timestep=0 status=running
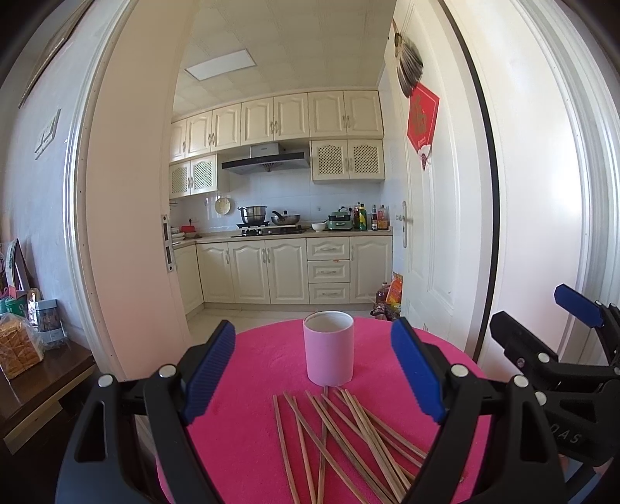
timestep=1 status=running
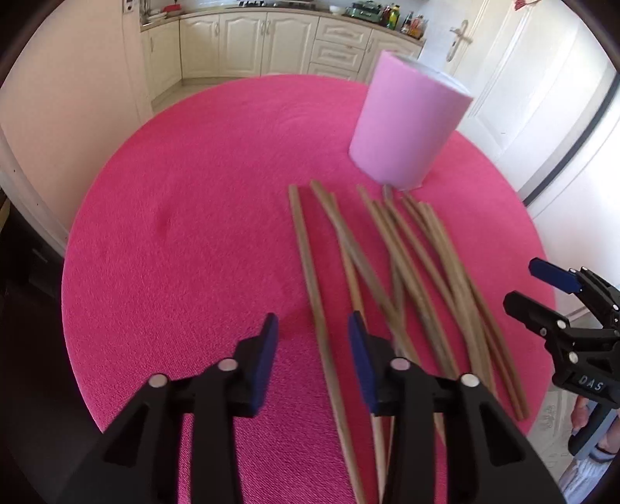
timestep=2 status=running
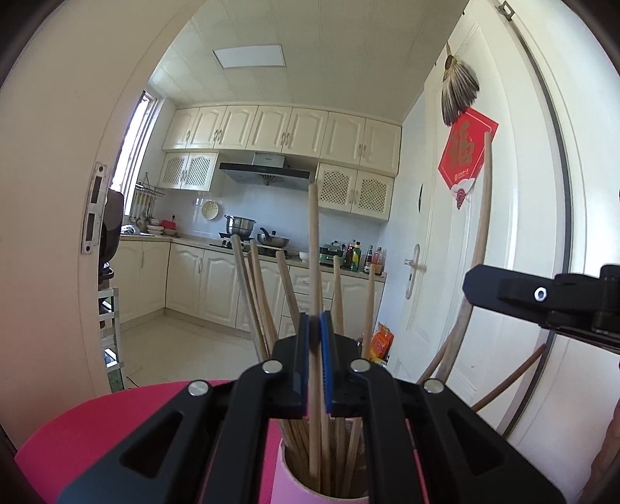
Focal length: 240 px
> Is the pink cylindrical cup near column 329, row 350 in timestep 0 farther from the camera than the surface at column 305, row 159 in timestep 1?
Yes.
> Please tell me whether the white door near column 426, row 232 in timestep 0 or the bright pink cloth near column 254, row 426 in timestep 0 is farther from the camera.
The white door.
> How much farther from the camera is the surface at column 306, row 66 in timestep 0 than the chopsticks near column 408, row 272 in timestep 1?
4.8 feet.
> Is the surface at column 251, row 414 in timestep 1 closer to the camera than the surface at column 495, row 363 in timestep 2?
Yes.
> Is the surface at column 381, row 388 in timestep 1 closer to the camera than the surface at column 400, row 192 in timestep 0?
Yes.
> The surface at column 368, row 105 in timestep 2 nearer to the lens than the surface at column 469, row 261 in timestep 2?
No.
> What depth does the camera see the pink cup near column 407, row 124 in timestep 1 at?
0.5 feet.
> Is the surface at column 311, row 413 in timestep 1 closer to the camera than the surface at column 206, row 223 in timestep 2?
Yes.
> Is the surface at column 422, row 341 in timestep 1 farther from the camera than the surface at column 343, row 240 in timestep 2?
No.
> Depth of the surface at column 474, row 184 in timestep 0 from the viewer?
1.5 feet.
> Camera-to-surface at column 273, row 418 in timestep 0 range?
0.9 feet.
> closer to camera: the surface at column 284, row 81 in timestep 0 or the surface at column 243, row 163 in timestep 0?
The surface at column 284, row 81 in timestep 0.
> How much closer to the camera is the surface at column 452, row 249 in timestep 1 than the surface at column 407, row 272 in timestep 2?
4.4 feet.
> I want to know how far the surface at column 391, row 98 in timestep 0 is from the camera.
5.3 feet.
